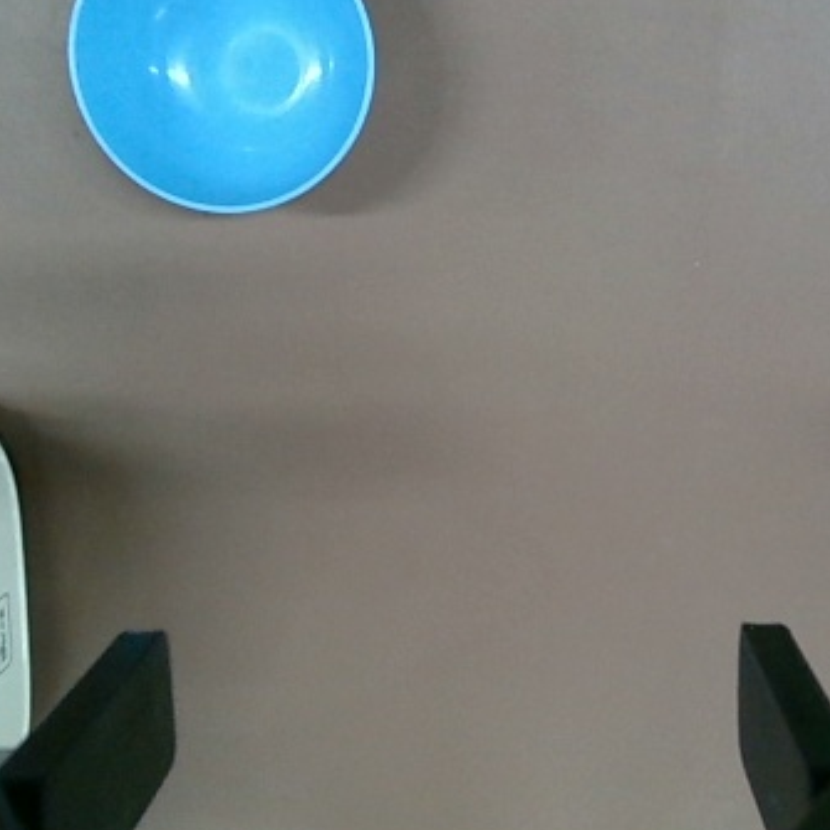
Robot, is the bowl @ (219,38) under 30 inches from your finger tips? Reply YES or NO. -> YES
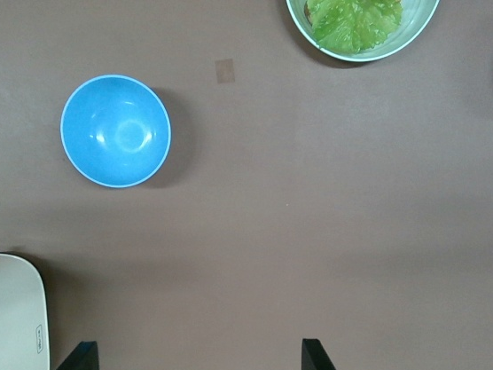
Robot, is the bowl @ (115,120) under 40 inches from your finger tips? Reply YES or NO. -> YES
